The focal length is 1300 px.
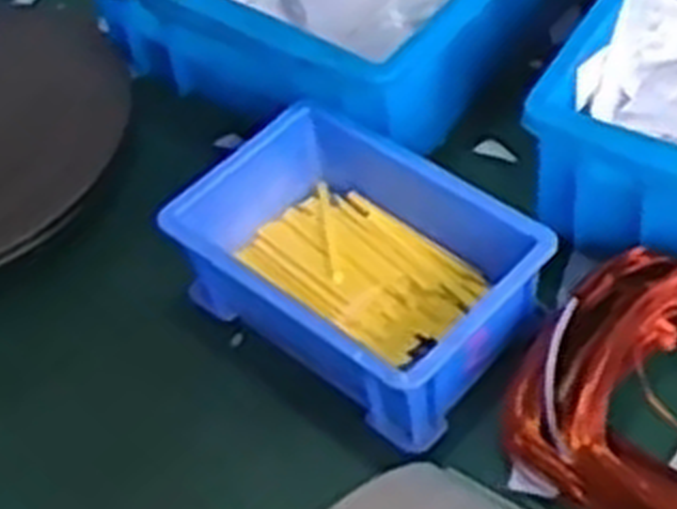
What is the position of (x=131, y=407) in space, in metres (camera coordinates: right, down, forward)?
(-0.088, 0.065, 0.570)

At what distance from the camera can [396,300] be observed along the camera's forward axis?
56.5cm

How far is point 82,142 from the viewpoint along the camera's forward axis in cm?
63.3

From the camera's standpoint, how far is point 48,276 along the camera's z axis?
0.62 m

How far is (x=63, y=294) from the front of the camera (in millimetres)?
617

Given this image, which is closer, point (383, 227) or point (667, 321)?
point (667, 321)

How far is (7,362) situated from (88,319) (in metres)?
0.04

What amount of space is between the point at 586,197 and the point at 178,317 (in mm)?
190

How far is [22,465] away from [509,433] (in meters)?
0.20

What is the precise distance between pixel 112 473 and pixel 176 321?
0.254ft

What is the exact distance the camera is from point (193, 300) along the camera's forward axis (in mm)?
594

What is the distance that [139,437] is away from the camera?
558 mm

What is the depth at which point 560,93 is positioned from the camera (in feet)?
1.77

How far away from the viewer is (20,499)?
0.54 metres

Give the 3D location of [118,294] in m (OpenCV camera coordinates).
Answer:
(-0.100, 0.018, 0.611)

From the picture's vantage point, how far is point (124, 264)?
0.62 m

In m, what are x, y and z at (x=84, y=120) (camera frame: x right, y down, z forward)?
(-0.124, -0.066, 0.646)

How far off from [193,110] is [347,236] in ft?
0.47
